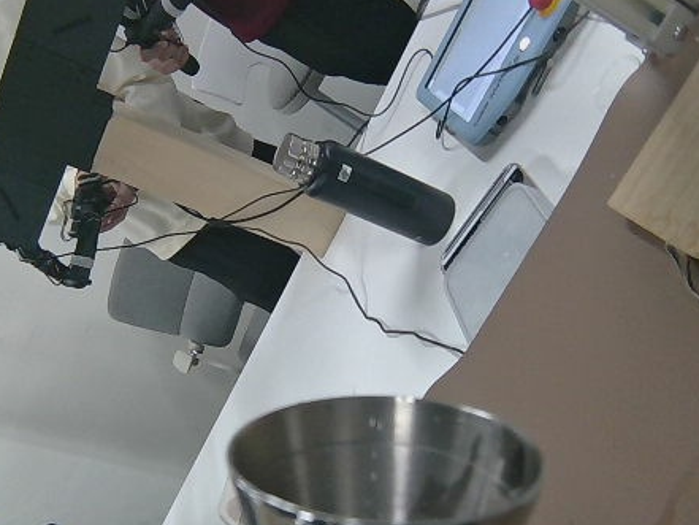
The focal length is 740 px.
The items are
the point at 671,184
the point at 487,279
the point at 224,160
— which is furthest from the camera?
the point at 224,160

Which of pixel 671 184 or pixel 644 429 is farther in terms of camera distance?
pixel 671 184

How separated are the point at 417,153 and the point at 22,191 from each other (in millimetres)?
573

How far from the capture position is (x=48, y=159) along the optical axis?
1.051 metres

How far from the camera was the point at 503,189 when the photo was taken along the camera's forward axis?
0.796m

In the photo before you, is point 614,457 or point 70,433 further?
point 70,433

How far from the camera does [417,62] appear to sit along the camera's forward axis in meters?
1.156

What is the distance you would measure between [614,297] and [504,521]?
0.357 meters

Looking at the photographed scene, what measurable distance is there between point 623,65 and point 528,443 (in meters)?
0.624

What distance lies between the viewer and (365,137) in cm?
123.7

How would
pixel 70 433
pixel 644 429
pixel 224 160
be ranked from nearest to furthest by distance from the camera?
pixel 644 429, pixel 224 160, pixel 70 433

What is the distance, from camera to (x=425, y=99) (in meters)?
1.026

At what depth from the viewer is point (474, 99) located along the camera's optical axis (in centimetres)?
90.9

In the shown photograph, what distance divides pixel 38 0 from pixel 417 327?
25.53 inches

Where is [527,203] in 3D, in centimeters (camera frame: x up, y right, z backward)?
(5.8, 17.5, -74.6)

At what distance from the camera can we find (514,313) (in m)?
0.590

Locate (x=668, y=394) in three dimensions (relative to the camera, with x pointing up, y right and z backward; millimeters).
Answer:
(-78, 188, -443)

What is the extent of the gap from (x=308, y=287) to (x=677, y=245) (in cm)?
82.7

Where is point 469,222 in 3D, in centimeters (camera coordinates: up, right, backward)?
(4.4, 13.3, -83.2)

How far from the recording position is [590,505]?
1.513ft

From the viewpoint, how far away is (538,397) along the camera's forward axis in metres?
0.534

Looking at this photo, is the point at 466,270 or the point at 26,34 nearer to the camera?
the point at 466,270

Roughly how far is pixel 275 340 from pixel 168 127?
1.358 feet
